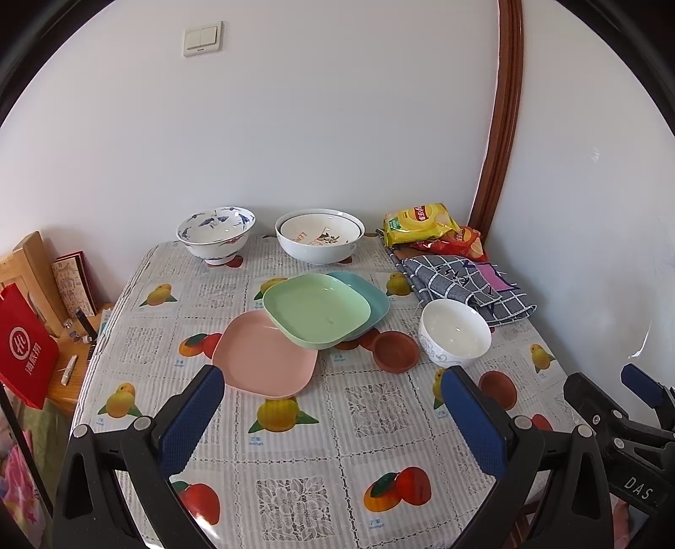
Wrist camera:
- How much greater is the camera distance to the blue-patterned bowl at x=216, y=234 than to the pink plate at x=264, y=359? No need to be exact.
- 9 inches
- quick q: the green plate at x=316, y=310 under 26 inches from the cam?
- yes
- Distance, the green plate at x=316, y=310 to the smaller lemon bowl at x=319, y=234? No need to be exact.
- 11 inches
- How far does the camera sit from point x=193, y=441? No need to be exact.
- 3 inches
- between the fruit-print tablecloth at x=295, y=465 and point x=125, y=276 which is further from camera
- point x=125, y=276
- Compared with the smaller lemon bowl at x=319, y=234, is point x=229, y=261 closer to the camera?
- yes
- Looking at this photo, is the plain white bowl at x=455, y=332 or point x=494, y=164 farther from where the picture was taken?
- point x=494, y=164
